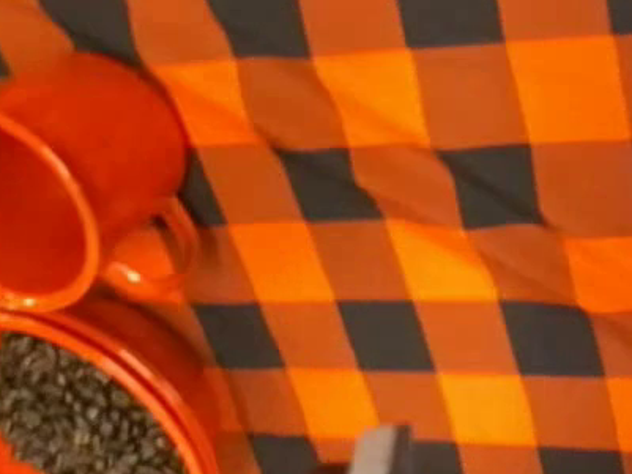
larger camera distance the surface at 495,7 or the surface at 49,214 = the surface at 49,214
camera range to the surface at 199,320 = 57.8 centimeters
the surface at 183,347 or the surface at 490,229 in front = the surface at 490,229
